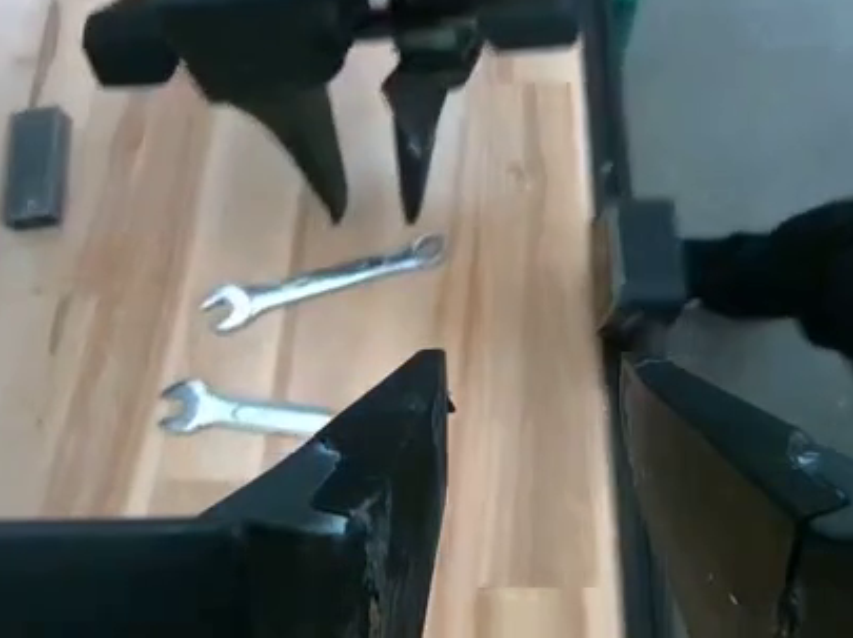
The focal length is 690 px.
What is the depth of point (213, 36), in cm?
19.5
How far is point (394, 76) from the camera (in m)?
0.250
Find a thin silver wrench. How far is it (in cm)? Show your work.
Position in the image: (247, 300)
Edges: (227, 308), (444, 238)
Apparent span = √((444 - 227)² + (308 - 238)²) = 228 px
True span ≈ 10.2 cm
Depth = focal length × true span / apparent span = 690 × 10.2 / 228 = 30.9 cm
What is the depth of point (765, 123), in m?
1.271
